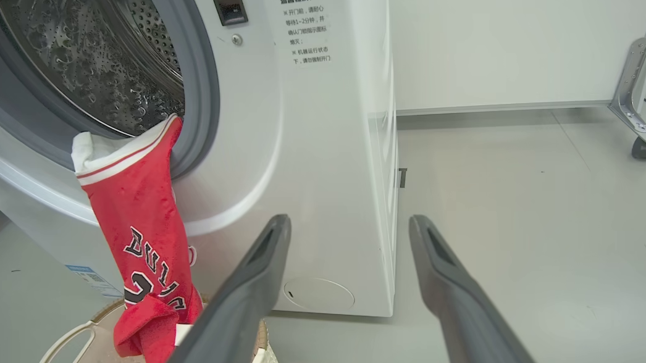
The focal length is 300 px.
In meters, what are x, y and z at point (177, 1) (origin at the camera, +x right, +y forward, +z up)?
(-0.105, 0.238, 0.129)

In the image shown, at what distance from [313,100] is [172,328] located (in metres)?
0.283

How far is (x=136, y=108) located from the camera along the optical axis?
0.585 m

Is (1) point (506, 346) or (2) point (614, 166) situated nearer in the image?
(1) point (506, 346)

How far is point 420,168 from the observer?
77.5 cm

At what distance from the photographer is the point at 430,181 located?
0.729 metres

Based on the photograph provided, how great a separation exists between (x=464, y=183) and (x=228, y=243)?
55.4 centimetres

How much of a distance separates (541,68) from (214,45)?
2.623ft

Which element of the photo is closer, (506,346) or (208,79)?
(506,346)

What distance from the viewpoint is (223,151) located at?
316 millimetres

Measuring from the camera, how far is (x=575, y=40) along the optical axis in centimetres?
69.3

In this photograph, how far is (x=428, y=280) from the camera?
0.287 ft

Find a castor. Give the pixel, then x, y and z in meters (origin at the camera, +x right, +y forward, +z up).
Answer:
(640, 150), at (0.709, 0.639, 0.072)

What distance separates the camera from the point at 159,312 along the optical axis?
311 millimetres

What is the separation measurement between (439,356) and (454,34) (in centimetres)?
70.0

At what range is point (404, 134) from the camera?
92.3 cm

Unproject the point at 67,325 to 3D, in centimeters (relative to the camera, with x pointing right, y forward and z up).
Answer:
(-50.0, 56.8, -27.9)
